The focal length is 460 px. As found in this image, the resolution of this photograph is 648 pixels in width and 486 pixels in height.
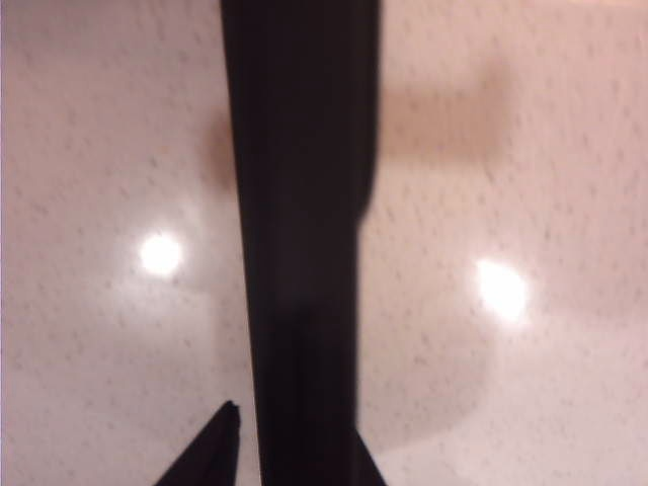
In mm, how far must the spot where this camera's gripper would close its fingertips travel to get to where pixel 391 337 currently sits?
40

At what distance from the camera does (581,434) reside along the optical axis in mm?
137

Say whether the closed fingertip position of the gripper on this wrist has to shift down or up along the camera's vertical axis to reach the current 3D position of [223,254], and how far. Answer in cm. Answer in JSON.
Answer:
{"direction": "up", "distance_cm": 3.4}

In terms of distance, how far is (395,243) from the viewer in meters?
0.114

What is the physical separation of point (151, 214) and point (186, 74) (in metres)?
0.036

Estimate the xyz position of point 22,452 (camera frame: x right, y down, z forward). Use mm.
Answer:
(-104, 71, 155)

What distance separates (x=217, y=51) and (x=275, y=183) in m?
0.031

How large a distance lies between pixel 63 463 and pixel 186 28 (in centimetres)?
14.6

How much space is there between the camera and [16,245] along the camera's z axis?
12.3cm

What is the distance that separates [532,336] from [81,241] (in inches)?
4.79

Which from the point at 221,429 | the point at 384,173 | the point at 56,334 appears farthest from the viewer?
the point at 56,334

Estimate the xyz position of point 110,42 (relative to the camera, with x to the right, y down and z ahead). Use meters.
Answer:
(-0.048, -0.044, 0.102)

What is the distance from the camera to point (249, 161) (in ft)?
0.342

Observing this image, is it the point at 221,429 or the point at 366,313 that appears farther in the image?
the point at 366,313

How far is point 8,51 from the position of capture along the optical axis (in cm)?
10.6

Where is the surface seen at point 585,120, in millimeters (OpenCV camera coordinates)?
(56, -26, 101)

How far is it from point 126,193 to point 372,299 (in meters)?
0.067

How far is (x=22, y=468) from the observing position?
158mm

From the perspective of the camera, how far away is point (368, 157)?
0.104m

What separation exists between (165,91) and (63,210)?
0.042 metres

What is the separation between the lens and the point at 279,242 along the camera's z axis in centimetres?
10.8

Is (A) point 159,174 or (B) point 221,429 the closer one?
(B) point 221,429

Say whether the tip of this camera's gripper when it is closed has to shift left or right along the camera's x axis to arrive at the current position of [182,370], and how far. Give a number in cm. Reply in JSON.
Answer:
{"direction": "left", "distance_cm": 3.5}

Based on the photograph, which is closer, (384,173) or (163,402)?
(384,173)

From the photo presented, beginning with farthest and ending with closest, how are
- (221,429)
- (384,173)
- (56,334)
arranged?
(56,334)
(384,173)
(221,429)

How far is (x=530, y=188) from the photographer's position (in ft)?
0.351

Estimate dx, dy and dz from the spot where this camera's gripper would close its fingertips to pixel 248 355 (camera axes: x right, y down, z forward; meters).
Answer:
(-0.014, -0.005, 0.035)
